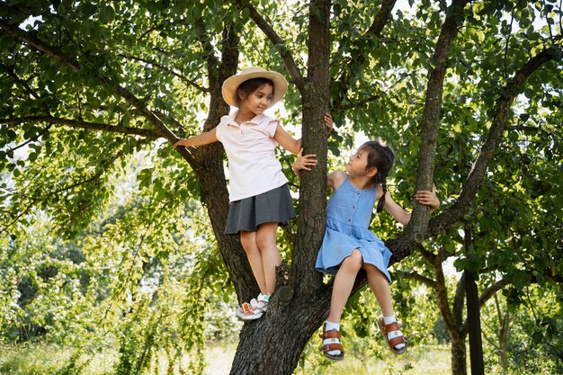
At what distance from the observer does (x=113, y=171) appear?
6.73 m

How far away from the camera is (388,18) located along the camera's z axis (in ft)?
13.6

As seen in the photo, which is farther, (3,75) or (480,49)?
(480,49)

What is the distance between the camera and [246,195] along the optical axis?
331 cm

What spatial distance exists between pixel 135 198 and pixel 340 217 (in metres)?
6.28

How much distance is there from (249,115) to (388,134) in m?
2.76

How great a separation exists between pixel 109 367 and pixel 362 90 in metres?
6.22

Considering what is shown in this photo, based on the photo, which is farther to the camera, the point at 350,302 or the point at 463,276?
the point at 463,276

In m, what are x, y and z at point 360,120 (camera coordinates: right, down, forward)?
(0.57, -0.48, 4.92)

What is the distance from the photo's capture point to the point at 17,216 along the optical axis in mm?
5703

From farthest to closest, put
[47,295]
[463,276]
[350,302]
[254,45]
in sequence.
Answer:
[47,295], [463,276], [254,45], [350,302]

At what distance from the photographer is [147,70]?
194 inches

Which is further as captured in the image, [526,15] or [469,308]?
[469,308]

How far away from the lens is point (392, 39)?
4305 millimetres

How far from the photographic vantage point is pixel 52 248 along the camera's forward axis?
9.42m

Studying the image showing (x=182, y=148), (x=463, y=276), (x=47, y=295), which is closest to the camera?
(x=182, y=148)

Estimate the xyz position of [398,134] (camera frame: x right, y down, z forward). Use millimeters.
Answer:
(1094, -495, 6320)

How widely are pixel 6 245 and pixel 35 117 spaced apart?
289 cm

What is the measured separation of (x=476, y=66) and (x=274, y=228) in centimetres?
287

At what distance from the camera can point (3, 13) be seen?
3.20 m

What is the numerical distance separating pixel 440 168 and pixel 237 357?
3.09 m

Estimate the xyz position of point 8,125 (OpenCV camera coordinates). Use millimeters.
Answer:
(-1661, -378, 4125)

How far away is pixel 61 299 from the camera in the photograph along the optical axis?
9.53m
